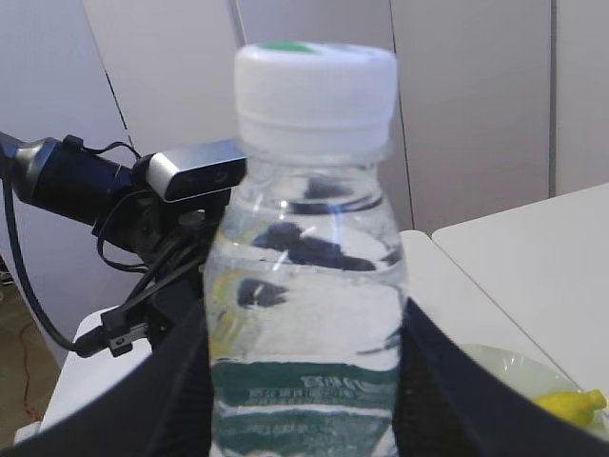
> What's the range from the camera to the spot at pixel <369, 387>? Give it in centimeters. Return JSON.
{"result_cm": 9.2}
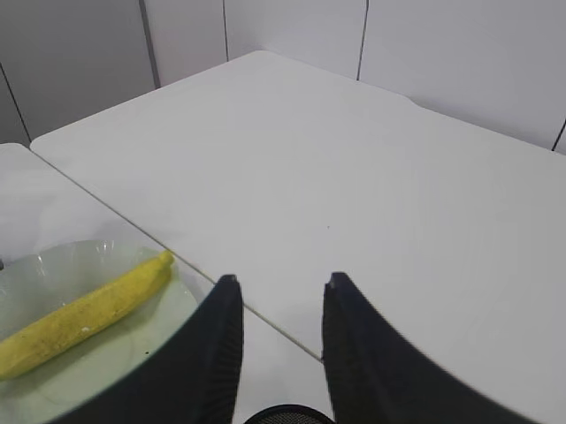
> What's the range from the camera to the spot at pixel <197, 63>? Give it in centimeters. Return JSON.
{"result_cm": 136.0}
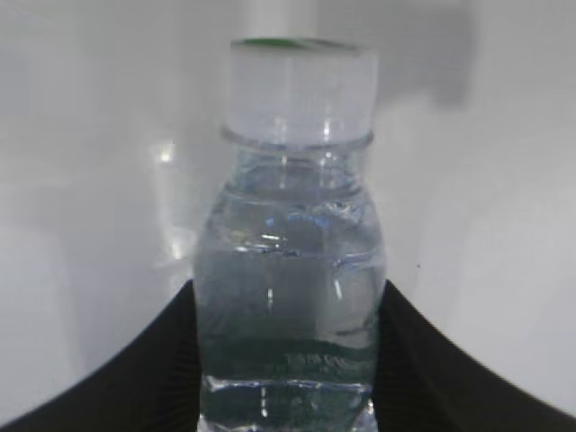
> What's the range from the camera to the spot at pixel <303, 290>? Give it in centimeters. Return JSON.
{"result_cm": 8.9}
